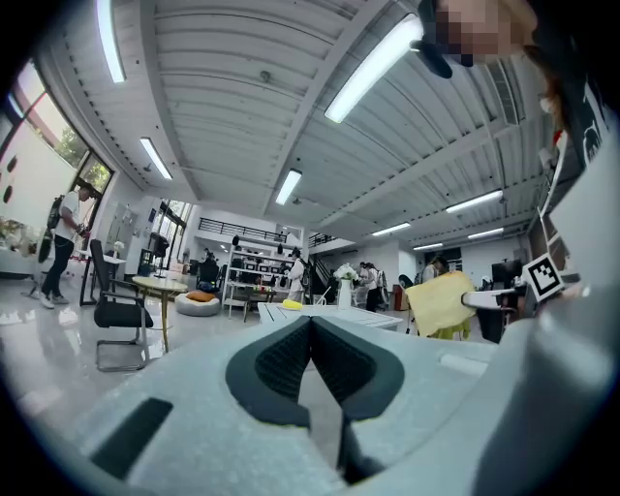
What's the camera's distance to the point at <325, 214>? ~431.8 cm
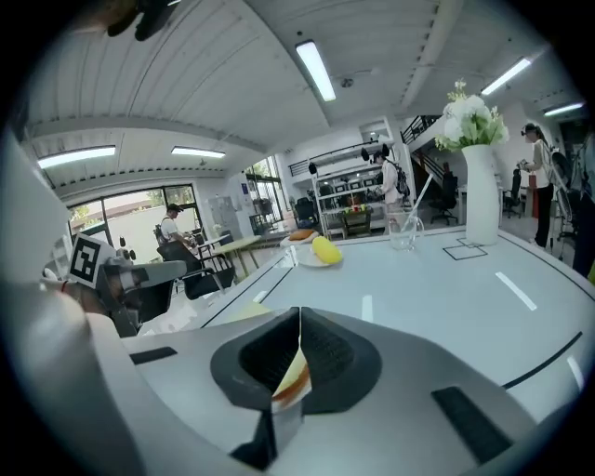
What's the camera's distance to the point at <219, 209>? ~391.2 cm
